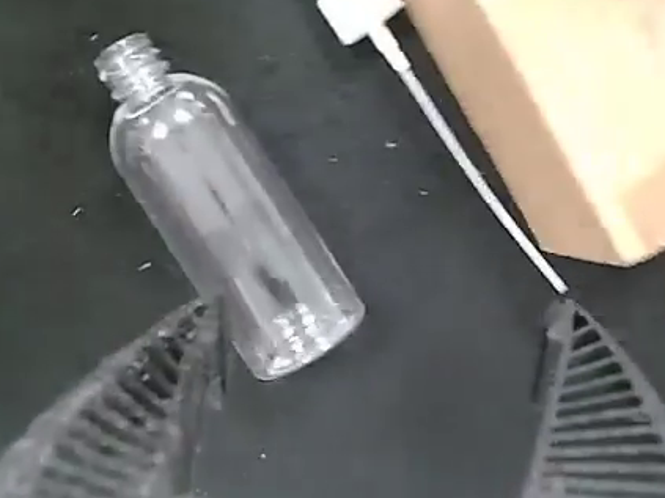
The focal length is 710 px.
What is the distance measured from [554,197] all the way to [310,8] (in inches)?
4.06

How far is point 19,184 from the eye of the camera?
0.228 metres

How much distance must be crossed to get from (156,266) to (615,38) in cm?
18.3

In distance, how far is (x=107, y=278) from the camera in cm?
23.6

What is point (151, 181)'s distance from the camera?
209 mm

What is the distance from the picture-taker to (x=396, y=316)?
255 mm

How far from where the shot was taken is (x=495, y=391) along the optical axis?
264mm

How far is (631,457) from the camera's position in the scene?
0.094m

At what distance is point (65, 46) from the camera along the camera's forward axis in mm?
228

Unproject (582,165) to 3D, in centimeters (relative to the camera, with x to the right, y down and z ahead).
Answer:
(7.3, -2.5, 21.4)

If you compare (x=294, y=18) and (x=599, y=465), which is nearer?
(x=599, y=465)

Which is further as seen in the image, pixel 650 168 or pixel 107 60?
pixel 650 168

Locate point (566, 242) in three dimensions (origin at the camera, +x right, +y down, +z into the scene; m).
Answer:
(0.079, -0.002, 0.246)

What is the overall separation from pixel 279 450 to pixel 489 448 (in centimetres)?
7.7

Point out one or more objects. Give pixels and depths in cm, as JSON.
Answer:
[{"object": "bottle", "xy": [225, 219], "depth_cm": 20.9}]

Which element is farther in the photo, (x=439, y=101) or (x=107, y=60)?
(x=439, y=101)

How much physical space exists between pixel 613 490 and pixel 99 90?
198 mm

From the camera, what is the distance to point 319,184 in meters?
0.247
